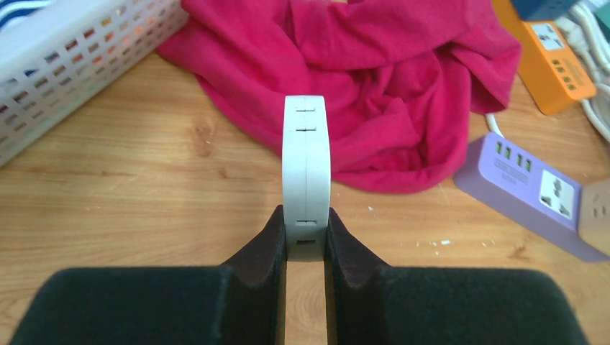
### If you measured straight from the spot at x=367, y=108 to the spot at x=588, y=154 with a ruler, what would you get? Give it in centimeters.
27.5cm

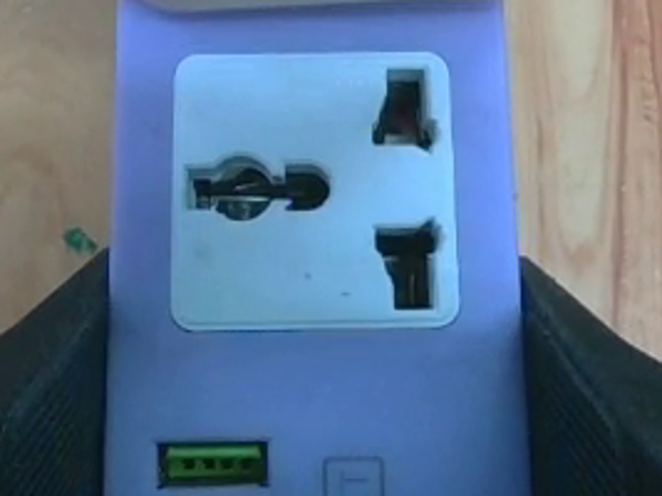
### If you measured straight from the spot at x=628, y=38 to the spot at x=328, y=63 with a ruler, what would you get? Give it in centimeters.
7.9cm

